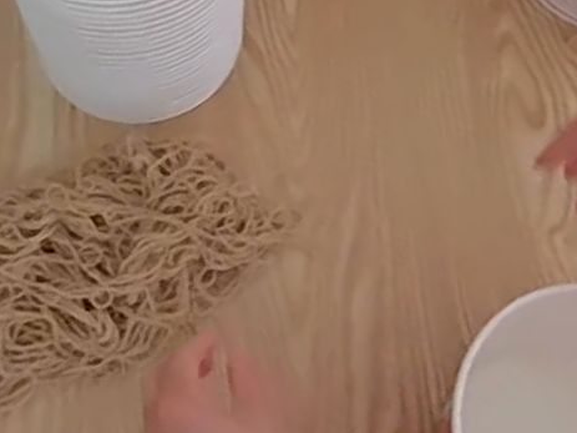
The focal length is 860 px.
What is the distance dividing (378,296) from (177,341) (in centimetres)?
14.7

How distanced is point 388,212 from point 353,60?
13.1 cm

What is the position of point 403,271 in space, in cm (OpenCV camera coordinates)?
(8.3, 3.7, 63.9)

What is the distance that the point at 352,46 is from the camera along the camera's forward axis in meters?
0.693

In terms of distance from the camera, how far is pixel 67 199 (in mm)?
590

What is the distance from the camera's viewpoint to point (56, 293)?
1.868 feet

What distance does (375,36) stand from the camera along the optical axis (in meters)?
0.698

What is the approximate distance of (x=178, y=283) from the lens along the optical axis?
591 mm

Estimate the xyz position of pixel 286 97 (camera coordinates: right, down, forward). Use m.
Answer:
(-0.002, -0.096, 0.679)

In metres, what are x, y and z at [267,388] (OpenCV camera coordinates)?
(-0.015, 0.115, 0.608)

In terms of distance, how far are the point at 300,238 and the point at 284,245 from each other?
0.015 meters

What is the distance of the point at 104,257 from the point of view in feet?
1.939

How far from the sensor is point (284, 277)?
2.066 ft

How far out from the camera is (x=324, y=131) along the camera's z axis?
2.209ft

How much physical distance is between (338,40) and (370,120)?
0.074 meters

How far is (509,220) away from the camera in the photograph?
0.653m
